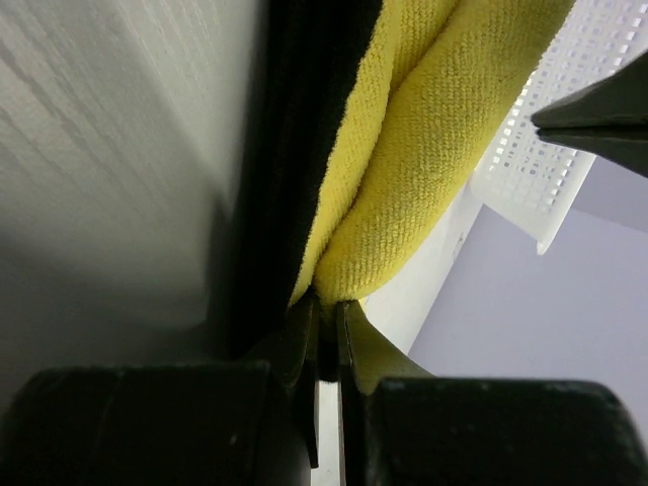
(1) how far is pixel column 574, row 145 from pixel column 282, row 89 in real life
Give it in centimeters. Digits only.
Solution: 10.3
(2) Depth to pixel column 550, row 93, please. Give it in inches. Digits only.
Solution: 15.5
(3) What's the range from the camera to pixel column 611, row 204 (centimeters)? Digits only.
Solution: 75.1
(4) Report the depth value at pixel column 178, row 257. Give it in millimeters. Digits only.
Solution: 91
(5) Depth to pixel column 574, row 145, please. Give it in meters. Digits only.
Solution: 0.134
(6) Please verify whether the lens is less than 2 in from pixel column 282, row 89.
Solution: no
